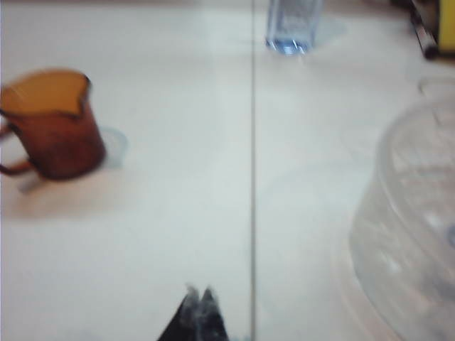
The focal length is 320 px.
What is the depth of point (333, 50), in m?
0.41
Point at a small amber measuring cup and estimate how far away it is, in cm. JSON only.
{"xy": [50, 124], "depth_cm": 19.9}
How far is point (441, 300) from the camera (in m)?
0.15
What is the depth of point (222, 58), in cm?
38.2
